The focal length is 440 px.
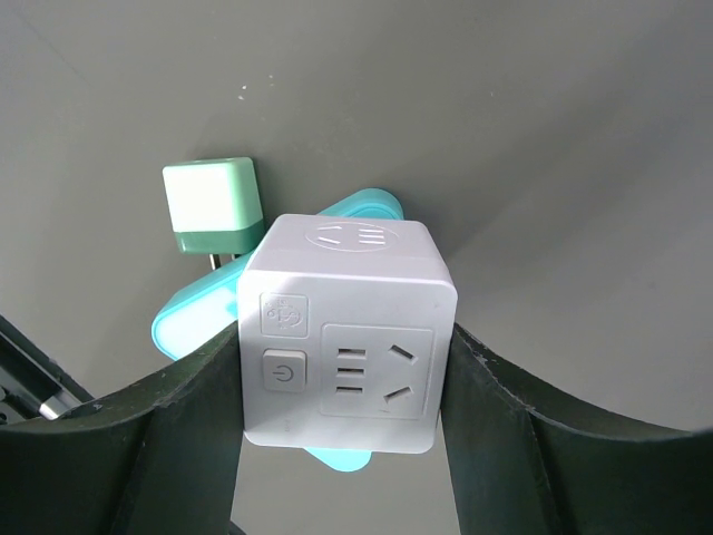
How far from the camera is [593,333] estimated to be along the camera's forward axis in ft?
0.708

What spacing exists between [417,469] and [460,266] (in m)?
0.135

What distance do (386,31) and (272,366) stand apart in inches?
6.10

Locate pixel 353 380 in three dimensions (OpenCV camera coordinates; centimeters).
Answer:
(-0.1, 3.0, 12.1)

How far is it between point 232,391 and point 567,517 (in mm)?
83

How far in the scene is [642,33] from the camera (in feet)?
0.564

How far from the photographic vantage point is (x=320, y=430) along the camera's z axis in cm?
12.7

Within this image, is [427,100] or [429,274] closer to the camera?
[429,274]

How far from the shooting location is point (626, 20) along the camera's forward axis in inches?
6.76

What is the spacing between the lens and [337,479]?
285 mm

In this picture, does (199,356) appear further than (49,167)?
No

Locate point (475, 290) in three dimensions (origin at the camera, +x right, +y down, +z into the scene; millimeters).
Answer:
(60, 10, 222)

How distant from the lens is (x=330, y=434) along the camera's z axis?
127 mm

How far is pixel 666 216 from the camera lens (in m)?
0.191

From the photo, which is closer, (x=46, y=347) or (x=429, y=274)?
(x=429, y=274)

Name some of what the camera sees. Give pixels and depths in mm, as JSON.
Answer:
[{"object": "white cube plug", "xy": [335, 278], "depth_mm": 112}]

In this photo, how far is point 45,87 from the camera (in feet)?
0.780

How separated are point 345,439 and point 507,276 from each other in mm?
127
